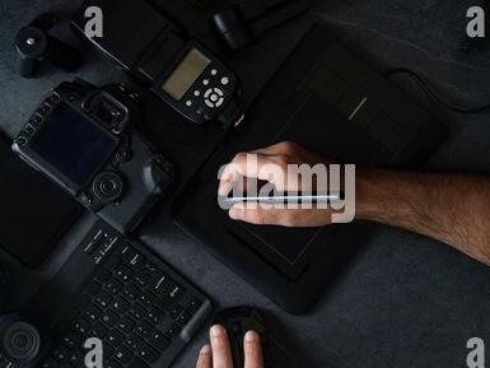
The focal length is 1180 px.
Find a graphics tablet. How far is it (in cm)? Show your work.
Location: (322, 126)
Edge pixels: (241, 274), (371, 68)
Size in pixels = √((371 − 241)² + (274 − 68)²) = 244 px
Actual size ≈ 24.5 cm
Depth = focal length × actual size / size in pixels = 1180 × 24.5 / 244 = 118.5 cm
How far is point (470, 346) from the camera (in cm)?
120.4
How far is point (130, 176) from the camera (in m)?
1.158
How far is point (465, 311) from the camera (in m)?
1.207
